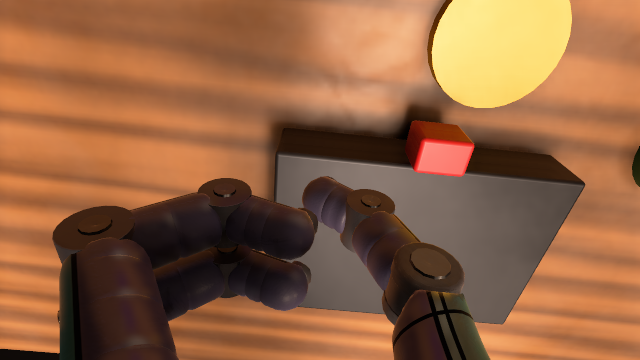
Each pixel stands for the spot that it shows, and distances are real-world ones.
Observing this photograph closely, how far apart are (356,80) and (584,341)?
26.5cm

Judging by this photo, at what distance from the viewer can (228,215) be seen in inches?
2.58

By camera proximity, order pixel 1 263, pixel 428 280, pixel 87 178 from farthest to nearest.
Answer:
1. pixel 1 263
2. pixel 87 178
3. pixel 428 280

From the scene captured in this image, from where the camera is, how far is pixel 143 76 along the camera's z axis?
0.528 feet

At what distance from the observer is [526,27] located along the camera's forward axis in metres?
0.14

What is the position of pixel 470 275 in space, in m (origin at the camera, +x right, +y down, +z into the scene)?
(0.080, 0.051, 0.181)

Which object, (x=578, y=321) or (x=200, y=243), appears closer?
(x=200, y=243)

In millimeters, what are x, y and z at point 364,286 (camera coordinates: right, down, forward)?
(25, 59, 187)

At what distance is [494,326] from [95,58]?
298mm

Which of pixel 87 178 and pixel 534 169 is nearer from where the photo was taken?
pixel 534 169

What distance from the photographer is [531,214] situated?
16.0 cm

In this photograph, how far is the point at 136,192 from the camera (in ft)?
0.64

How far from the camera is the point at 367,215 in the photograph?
0.08 meters

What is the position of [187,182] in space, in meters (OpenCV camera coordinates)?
(-0.074, 0.001, 0.191)

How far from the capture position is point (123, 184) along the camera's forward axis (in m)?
0.19

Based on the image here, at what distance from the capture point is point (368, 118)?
0.17 meters

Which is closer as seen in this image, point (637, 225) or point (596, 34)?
point (596, 34)

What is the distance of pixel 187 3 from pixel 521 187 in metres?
0.17

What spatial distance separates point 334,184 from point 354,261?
9.9 centimetres

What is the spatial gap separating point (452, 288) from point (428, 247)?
0.01 metres

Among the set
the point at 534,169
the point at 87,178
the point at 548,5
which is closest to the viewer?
the point at 548,5

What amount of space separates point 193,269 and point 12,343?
32.1cm

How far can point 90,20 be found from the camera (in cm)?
14.9
